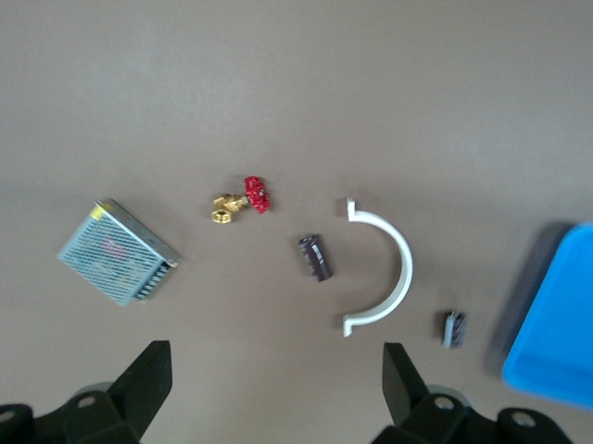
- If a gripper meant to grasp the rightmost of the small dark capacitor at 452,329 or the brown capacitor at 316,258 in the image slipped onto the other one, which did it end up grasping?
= the brown capacitor
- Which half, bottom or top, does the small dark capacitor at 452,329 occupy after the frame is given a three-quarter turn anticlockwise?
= bottom
